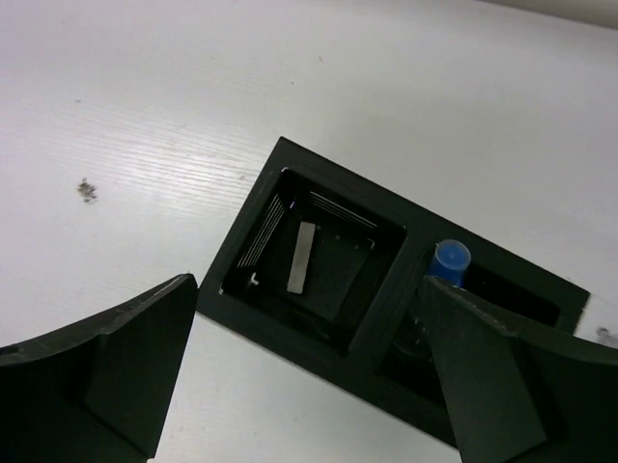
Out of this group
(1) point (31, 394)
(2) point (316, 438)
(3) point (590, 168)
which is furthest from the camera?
(3) point (590, 168)

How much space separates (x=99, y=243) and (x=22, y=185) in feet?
0.292

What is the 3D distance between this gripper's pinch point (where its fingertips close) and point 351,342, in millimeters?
66

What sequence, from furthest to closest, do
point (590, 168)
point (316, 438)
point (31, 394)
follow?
point (590, 168)
point (316, 438)
point (31, 394)

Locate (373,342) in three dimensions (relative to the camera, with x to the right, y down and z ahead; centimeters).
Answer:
(3.5, 5.9, 19.7)

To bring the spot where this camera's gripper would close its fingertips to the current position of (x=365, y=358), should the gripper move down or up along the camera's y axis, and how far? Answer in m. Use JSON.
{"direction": "down", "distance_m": 0.046}

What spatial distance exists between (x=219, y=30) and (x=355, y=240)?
0.230 meters

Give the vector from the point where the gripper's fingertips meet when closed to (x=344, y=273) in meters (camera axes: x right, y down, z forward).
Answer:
(0.031, 0.015, 0.163)

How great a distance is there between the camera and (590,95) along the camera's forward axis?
0.341 m

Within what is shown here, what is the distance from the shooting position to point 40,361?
0.066 m

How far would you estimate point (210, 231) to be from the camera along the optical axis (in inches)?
13.03

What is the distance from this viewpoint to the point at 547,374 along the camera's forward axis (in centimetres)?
6.8

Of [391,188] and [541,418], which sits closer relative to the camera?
[541,418]

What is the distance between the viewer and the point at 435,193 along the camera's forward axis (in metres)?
0.333

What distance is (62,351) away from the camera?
7.4 centimetres

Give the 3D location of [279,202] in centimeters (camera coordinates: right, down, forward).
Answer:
(-1.6, -1.7, 23.2)

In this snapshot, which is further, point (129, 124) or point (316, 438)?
point (129, 124)

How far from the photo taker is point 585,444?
6.3 cm

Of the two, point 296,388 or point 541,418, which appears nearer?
point 541,418

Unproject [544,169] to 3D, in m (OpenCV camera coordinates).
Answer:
(0.212, -0.054, 0.335)

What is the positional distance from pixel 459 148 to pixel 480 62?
84 millimetres

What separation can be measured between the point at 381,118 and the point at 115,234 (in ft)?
0.843

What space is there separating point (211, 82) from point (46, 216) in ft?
0.620

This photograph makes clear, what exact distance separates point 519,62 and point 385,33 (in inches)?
4.90

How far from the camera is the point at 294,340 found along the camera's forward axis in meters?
0.197

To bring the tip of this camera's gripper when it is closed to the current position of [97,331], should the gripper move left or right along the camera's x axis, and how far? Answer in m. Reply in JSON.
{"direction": "left", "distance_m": 0.049}

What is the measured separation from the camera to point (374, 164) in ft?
1.102
